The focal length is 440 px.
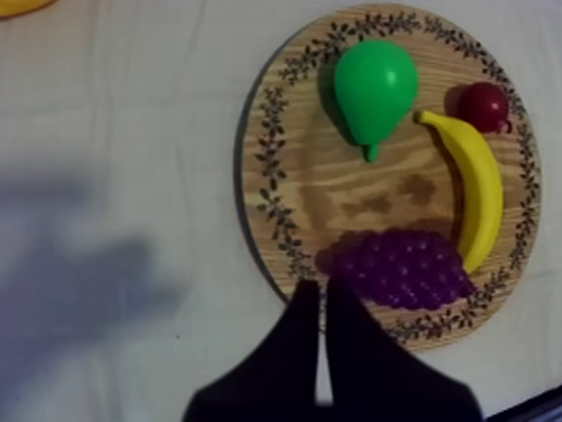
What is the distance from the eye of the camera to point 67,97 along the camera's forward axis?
0.31 m

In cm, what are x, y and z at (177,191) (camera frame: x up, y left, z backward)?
(1.5, 8.0, -33.2)

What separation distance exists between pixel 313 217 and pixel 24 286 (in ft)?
0.80

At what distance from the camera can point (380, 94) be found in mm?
329

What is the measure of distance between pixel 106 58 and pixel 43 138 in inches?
3.24

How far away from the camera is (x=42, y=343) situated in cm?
29.3

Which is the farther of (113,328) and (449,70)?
(449,70)

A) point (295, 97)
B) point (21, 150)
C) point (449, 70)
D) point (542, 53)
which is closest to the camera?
point (21, 150)

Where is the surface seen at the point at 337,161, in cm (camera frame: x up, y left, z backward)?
(4.3, -4.8, -36.8)

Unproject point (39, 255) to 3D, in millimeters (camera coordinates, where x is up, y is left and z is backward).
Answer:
(-34, 188, -299)

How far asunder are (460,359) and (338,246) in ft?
0.59

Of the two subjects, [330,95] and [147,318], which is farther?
[330,95]

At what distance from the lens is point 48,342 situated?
295 mm

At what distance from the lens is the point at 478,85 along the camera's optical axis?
376mm

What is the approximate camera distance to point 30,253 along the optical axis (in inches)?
11.67

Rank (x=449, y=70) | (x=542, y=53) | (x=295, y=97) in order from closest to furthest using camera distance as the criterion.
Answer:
(x=295, y=97)
(x=449, y=70)
(x=542, y=53)

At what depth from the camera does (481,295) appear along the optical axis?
0.39m

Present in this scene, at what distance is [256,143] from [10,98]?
8.35 inches

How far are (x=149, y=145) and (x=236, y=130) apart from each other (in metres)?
0.07

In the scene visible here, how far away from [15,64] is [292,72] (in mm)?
240

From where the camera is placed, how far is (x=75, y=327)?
30.2 centimetres

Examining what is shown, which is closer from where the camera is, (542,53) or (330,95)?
(330,95)

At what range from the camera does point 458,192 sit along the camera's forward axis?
1.311ft
